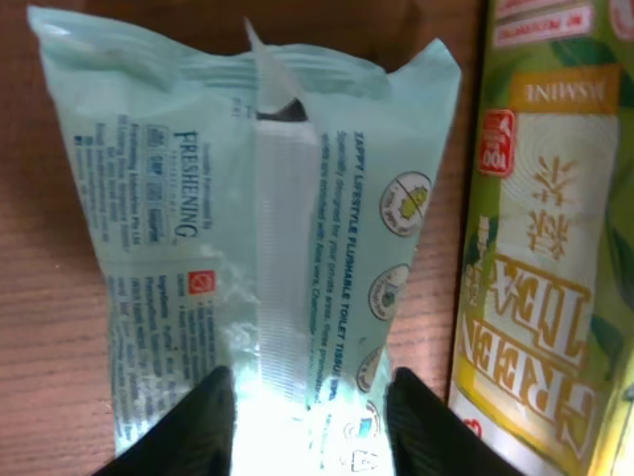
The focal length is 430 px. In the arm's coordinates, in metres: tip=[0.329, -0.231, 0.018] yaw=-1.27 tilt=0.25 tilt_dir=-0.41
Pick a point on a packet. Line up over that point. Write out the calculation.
Packet: pixel (255, 156)
Where the gripper would land: (302, 389)
Offset right in the image ≈ -0.009 m
Offset up in the image ≈ 0.051 m
Image right, in the arm's axes = (cos(yaw), sin(yaw)) = (cos(-1.27), sin(-1.27)) = (0.296, -0.955)
Image up, in the arm's axes = (-sin(yaw), cos(yaw)) = (0.955, 0.296)
Move = offset right × image right + offset up × image up = -0.009 × (0.296, -0.955) + 0.051 × (0.955, 0.296) = (0.046, 0.024) m
New position = tip + move = (0.329, -0.231) + (0.046, 0.024) = (0.375, -0.207) m
Length of the move = √(0.046² + 0.024²) = 0.052 m
Lined up to begin with (within 0.02 m)? 0.052 ≥ 0.02, so no
